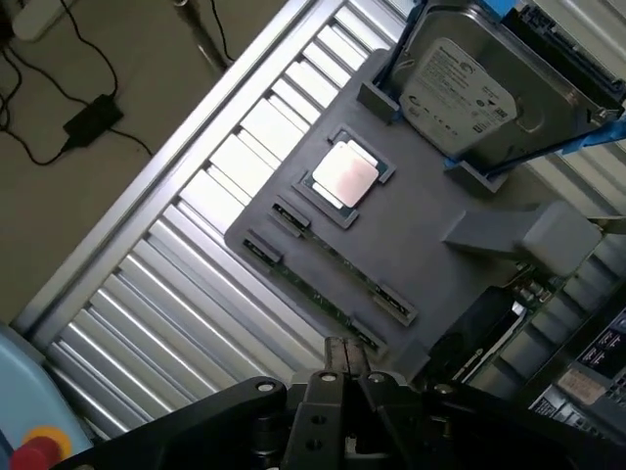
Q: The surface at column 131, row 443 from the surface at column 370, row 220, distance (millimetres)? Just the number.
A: 259
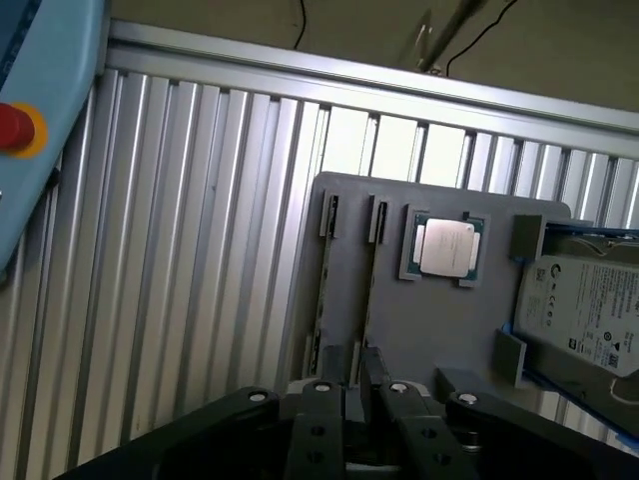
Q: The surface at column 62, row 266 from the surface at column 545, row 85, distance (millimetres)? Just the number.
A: 1301
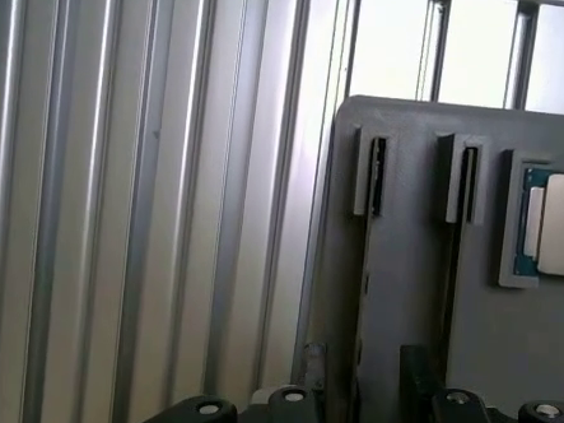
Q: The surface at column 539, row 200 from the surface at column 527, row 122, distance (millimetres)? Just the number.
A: 36
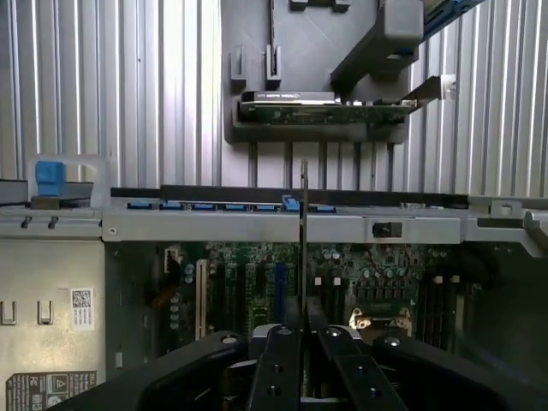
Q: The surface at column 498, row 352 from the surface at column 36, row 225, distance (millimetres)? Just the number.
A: 406
